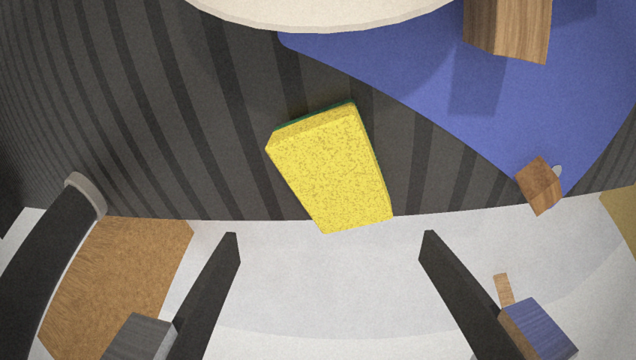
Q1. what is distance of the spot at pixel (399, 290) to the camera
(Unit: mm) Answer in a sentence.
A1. The depth is 2060 millimetres.

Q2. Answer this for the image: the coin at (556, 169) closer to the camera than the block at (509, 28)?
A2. nope

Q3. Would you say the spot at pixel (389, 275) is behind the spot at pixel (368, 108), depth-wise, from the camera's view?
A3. yep

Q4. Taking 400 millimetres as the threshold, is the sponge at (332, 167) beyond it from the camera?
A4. nope

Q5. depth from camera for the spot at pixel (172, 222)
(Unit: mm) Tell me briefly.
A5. 1464 millimetres.

